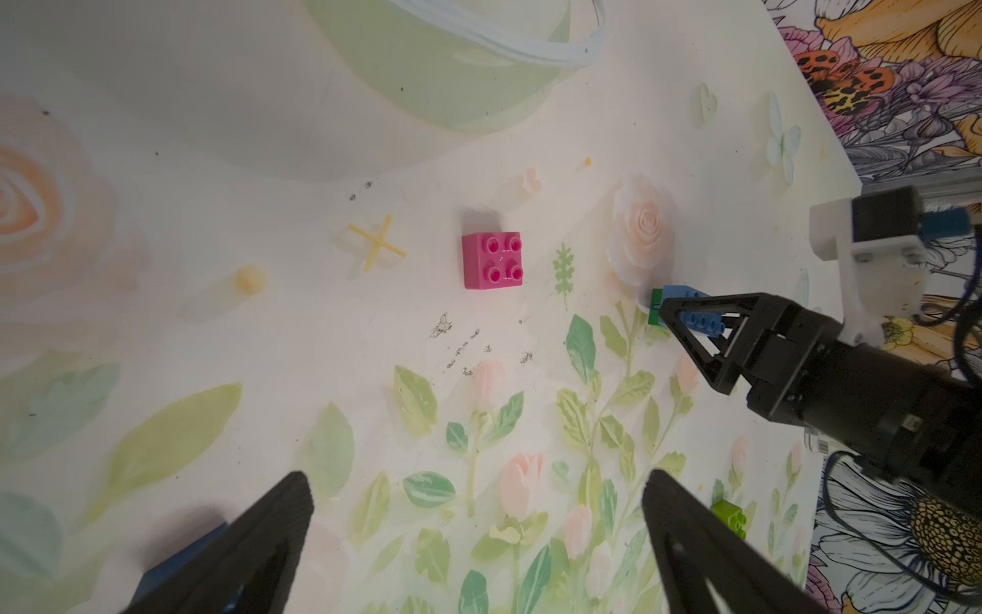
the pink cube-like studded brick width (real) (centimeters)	3.6
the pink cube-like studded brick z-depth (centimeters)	20.5
